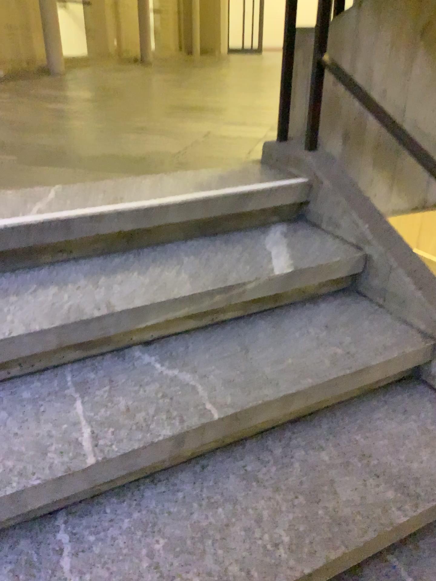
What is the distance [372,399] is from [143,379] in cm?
66

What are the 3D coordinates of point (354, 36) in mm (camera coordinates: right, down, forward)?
(494, -893, 1751)

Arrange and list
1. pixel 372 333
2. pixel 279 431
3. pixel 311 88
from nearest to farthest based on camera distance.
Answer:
pixel 279 431 < pixel 372 333 < pixel 311 88

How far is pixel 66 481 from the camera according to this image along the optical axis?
100 cm

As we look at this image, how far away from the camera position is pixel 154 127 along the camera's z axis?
2770 mm

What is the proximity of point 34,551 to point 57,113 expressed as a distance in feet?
9.30

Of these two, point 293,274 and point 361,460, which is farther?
point 293,274

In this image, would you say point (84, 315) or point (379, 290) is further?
point (379, 290)

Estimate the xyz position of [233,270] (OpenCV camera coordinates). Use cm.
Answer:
(5, -4, 147)

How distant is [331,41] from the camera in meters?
1.85

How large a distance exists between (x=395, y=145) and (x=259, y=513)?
1.27m

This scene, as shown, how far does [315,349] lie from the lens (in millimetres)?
1366

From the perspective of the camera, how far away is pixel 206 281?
140 centimetres

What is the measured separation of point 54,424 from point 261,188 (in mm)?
1032

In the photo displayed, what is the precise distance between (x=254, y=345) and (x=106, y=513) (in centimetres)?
57

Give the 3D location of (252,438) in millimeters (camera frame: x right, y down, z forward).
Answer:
(91, 401, 1268)

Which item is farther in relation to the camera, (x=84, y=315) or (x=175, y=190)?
(x=175, y=190)

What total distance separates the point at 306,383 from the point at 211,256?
522 millimetres

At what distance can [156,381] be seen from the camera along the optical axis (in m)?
1.24

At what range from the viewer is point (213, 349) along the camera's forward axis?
4.47 feet

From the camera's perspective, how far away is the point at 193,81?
470 cm

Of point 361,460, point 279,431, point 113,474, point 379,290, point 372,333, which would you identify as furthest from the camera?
point 379,290

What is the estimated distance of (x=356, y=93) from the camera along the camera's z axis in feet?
5.87
